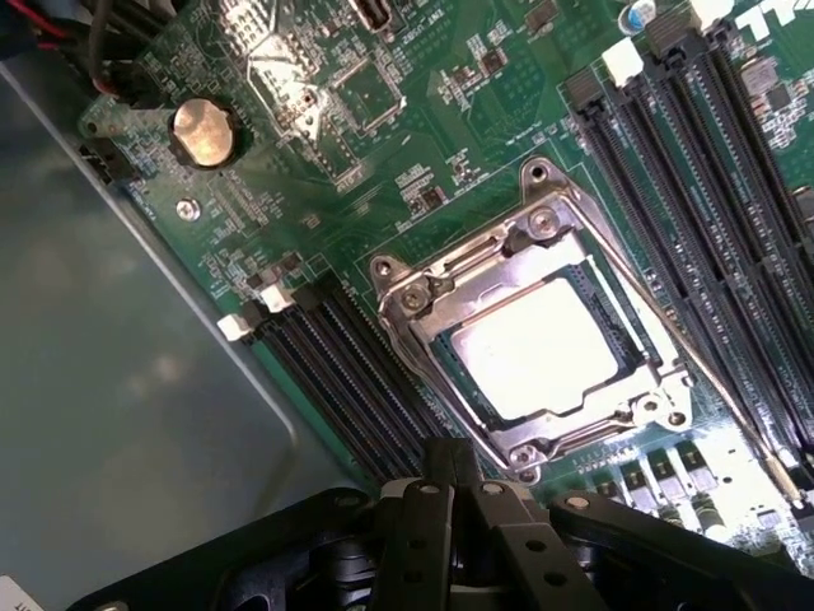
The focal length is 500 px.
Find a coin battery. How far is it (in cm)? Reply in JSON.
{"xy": [205, 131], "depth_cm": 15.3}
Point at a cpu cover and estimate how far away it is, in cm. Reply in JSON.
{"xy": [482, 284], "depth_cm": 15.3}
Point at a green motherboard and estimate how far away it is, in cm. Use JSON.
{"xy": [420, 141], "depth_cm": 14.7}
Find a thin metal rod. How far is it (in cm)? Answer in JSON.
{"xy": [752, 433], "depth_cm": 16.1}
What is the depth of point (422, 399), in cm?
18.2
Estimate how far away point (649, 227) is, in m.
0.142
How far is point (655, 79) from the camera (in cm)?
12.3
